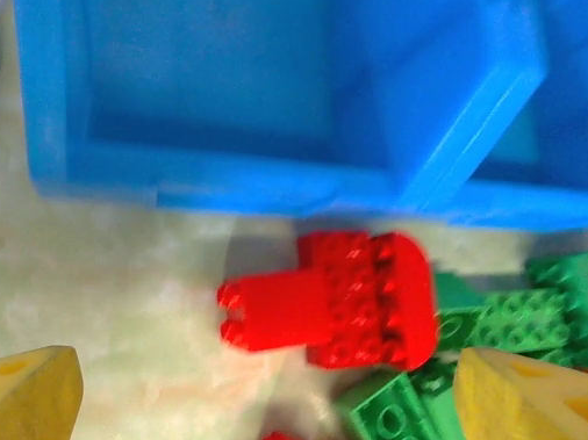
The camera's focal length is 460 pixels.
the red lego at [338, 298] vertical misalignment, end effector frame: Down: 7.1 centimeters.
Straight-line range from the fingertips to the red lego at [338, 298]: 12.3 centimeters.
